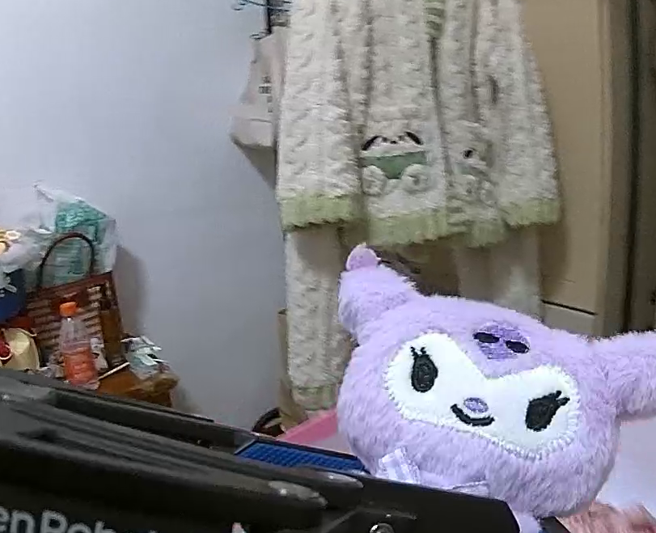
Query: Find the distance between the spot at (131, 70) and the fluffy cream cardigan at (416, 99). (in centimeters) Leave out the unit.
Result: 74.7
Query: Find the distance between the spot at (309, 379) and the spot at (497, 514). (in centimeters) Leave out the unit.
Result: 99.5
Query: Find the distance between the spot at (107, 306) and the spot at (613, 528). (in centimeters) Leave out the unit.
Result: 113.6
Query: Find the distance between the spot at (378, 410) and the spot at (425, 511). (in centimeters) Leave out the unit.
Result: 5.3
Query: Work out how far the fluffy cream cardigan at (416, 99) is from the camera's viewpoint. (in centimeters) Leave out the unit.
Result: 100.8
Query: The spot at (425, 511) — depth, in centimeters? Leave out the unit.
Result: 9.9
